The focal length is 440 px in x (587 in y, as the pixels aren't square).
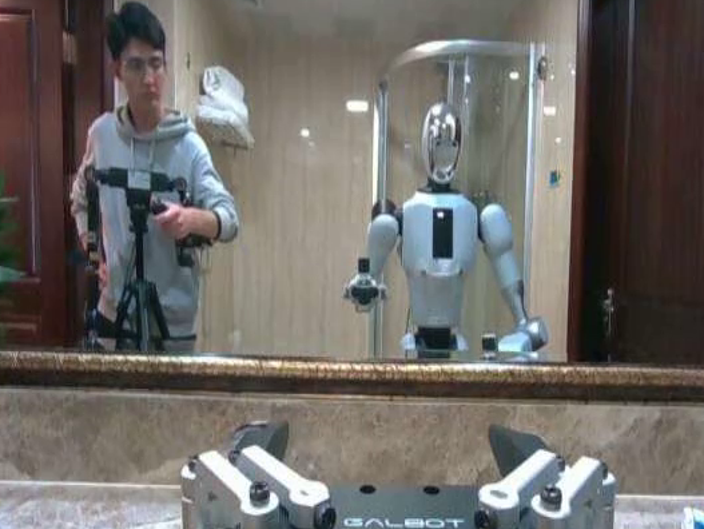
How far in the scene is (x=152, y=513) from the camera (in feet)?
2.17

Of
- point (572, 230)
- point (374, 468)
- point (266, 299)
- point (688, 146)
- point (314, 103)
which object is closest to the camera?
point (374, 468)

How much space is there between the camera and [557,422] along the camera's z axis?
0.73 meters

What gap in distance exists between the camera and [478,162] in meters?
2.58

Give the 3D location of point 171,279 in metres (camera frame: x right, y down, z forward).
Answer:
(-0.595, 0.040, 1.460)

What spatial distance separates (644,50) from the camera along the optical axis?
160.0 centimetres

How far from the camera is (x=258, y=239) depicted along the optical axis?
2.52 metres

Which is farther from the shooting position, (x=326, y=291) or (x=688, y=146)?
(x=326, y=291)

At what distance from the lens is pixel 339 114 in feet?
9.01

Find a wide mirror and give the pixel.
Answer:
(335, 168)

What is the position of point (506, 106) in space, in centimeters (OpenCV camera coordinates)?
(90.3, -68.3, 247.6)

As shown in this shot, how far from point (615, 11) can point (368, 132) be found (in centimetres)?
138.5

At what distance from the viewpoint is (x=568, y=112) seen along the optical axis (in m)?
1.92

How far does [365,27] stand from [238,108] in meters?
0.91

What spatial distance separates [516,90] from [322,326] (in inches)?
58.62

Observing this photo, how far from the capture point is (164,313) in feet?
4.73

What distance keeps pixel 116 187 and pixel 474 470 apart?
1.27 metres

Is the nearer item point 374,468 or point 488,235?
point 374,468
